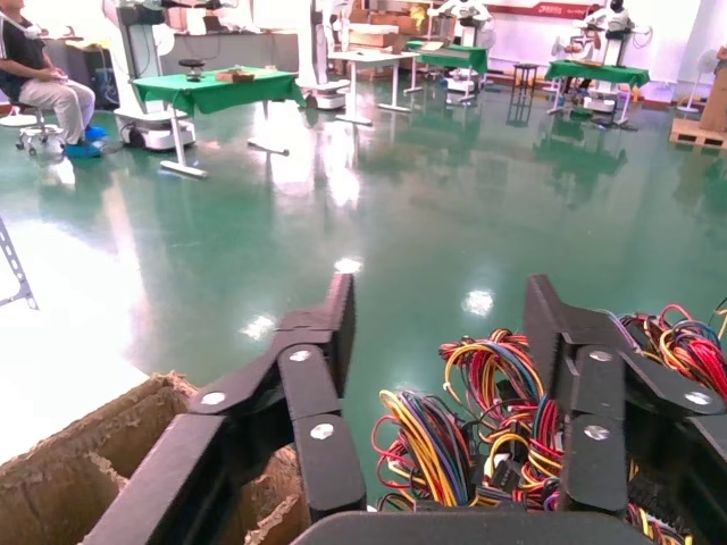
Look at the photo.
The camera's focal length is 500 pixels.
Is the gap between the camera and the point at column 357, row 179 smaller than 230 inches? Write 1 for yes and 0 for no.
1
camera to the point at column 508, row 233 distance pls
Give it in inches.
121.2 inches
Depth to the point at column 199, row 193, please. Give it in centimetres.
360.1 centimetres
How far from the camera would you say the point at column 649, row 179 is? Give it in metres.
4.010 metres
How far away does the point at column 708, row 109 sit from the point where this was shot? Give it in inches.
206.1 inches
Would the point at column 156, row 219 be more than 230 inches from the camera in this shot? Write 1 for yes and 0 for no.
0
